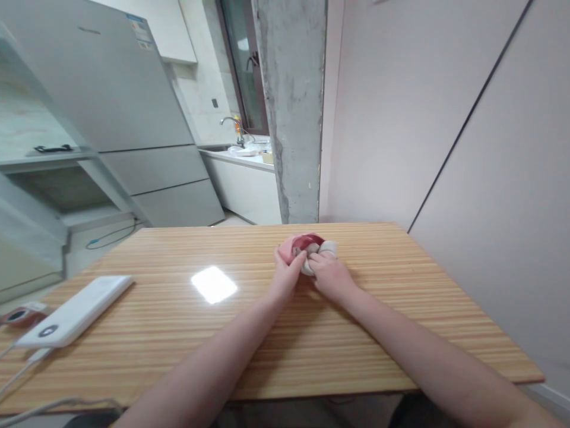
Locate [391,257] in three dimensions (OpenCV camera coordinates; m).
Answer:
(0.286, 0.153, 0.459)

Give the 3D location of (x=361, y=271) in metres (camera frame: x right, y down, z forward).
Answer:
(0.182, 0.177, 0.414)

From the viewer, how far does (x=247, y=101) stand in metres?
1.842

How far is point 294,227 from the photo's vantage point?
611 mm

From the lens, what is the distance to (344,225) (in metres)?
0.598

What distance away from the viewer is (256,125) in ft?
6.336

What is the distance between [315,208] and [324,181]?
165 millimetres

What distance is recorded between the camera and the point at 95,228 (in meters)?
2.151

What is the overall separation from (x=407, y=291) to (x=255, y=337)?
0.311m

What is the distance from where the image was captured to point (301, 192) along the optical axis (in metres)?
0.822

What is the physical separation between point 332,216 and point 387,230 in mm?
265

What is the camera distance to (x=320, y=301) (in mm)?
360

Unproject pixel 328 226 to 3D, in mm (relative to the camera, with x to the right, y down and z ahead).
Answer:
(148, 54, 604)

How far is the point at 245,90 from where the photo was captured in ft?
5.804

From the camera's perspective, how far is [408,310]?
0.325m

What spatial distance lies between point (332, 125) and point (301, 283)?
635mm
